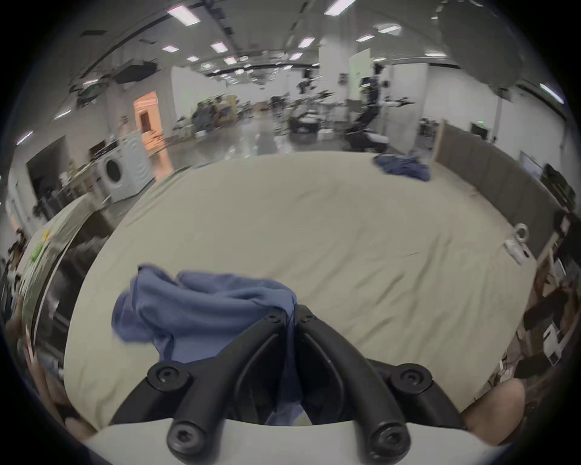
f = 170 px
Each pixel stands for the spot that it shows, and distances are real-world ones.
pixel x=373, y=268 → pixel x=432, y=273 length ... 0.159 m.
pixel x=148, y=242 depth estimate ... 0.400 m.
pixel x=308, y=110 depth value ... 3.453 m.
